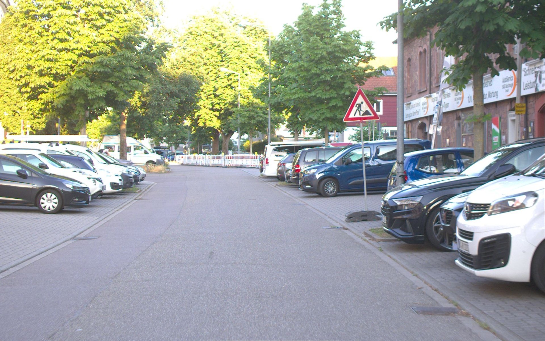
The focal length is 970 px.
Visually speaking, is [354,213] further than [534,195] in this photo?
Yes

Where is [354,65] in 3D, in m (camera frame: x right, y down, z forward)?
(3.53, -4.25, 41.13)

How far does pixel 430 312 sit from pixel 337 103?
109ft

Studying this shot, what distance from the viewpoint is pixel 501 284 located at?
37.1 ft

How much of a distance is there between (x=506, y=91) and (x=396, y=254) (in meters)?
20.9

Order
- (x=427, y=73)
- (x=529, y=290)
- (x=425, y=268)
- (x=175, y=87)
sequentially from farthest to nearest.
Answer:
(x=175, y=87) → (x=427, y=73) → (x=425, y=268) → (x=529, y=290)

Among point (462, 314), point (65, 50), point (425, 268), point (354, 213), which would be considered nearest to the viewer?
point (462, 314)

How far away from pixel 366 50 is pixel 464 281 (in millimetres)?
31258

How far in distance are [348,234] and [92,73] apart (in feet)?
66.0

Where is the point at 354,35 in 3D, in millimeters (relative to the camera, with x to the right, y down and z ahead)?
(3610, -5653, 42037)

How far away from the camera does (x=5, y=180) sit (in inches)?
964

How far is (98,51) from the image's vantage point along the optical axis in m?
38.5

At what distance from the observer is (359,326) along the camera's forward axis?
8.68 metres

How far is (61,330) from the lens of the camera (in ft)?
27.9

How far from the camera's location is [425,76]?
172 feet

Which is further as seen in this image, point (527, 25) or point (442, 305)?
point (527, 25)

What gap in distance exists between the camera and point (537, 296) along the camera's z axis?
10.3 meters

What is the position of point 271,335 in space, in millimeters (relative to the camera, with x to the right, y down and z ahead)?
(6, 1403, 8176)

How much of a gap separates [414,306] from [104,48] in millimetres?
27745

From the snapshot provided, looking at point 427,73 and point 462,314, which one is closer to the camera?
point 462,314

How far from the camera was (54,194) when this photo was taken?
24.6 m

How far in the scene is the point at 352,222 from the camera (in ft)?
71.0

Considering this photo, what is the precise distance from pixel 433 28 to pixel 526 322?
12.0 m
